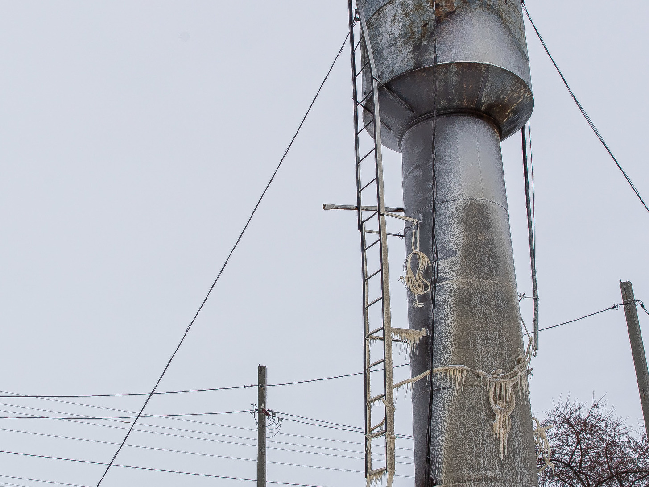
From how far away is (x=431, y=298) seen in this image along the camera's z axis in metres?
7.66

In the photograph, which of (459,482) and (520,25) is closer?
(459,482)

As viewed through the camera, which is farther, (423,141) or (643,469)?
(643,469)

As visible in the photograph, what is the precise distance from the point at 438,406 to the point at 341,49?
452 centimetres

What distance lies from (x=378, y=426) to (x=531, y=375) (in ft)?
5.61

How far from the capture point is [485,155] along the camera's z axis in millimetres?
8162

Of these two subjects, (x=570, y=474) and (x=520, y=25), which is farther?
(x=570, y=474)

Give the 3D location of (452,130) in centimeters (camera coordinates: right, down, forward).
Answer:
(136, -120, 821)

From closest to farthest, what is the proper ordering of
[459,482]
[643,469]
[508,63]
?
1. [459,482]
2. [508,63]
3. [643,469]

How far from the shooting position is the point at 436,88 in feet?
26.7

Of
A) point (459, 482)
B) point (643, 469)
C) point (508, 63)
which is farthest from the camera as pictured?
point (643, 469)

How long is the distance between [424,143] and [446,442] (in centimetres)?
314

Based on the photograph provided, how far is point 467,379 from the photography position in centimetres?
723

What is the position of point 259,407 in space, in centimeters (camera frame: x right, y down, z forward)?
(-146, 368, 1739)

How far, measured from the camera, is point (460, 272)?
24.9ft

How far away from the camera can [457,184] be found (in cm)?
795

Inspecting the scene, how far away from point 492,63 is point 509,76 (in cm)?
26

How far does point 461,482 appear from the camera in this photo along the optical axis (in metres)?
6.94

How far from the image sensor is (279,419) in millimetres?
18221

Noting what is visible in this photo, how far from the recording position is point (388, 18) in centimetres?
859

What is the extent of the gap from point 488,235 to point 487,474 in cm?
229

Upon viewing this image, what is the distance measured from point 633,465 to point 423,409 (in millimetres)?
14412

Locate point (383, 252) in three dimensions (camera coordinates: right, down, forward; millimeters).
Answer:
(568, 80, 7463)
